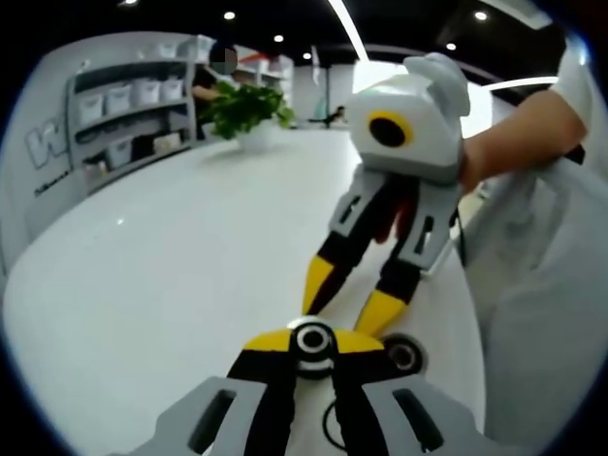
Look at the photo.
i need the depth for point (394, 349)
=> 10.6 centimetres
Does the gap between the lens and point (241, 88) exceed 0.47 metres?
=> Yes
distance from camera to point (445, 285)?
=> 17.2 centimetres
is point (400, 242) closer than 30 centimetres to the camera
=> Yes
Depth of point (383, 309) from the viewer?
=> 10.9 centimetres
